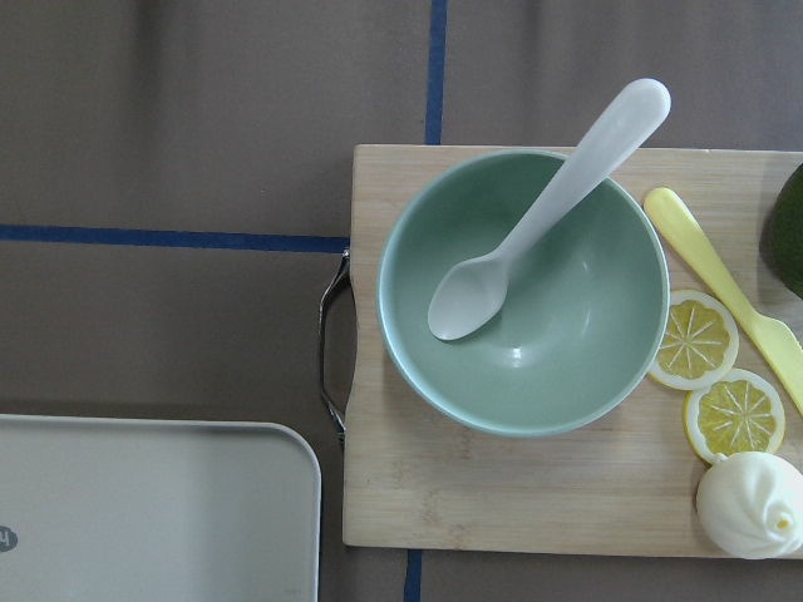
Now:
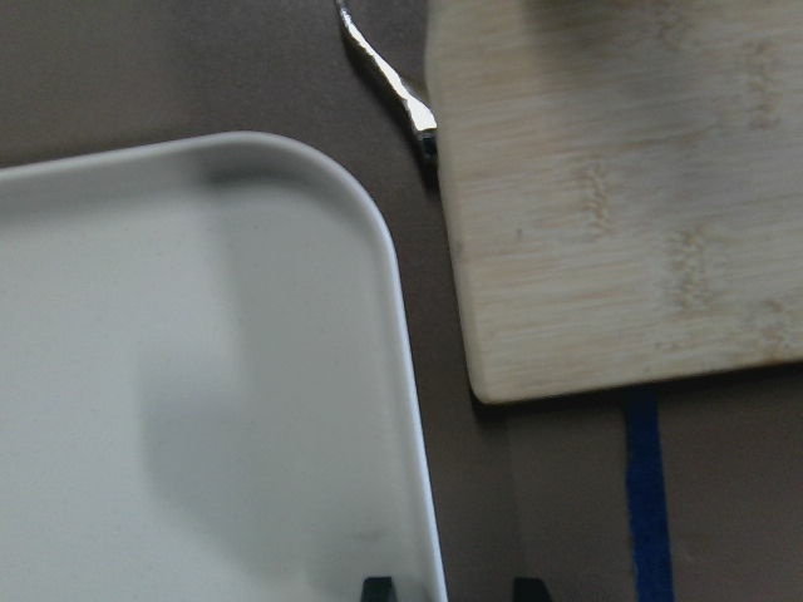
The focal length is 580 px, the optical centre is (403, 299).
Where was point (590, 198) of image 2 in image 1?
[396, 473]
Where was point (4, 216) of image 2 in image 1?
[171, 429]
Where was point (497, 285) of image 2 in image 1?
[357, 499]
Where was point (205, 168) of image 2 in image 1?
[255, 426]
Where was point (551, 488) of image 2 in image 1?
[371, 585]
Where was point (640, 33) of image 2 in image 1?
[423, 416]
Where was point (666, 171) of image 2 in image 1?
[426, 468]
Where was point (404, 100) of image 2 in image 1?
[336, 417]
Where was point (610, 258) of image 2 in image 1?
[401, 497]
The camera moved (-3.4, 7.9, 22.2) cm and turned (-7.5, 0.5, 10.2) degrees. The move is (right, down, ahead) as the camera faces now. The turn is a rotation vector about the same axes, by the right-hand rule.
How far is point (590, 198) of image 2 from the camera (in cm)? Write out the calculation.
Match in image 1: (396, 473)
Lens distortion: small
With the camera's turn undone = (396, 473) rotated by (7.5, -0.5, -10.2) degrees = (415, 392)
Disparity in y = 392 - 198 = 194 px
Pixels from centre = 392 - 299 = 93 px
Depth = (focal length · move down - pixels from centre · move ahead) / disparity = (580 · 7.9 - 93 · 22.2) / 194 = (4582 - 2064.6) / 194 = 2517.4 / 194 = 13.0 cm
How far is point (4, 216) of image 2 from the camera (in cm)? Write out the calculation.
Match in image 1: (171, 429)
Lens distortion: small
With the camera's turn undone = (171, 429) rotated by (7.5, -0.5, -10.2) degrees = (190, 390)
Disparity in x = 190 - 4 = 186 px
Pixels from centre = 190 - 403 = -213 px
Depth = (focal length · move right - pixels from centre · move ahead) / disparity = (580 · (-3.4) - (-213) · 22.2) / 186 = (-1972 - (-4728.6)) / 186 = 2756.6 / 186 = 14.8 cm
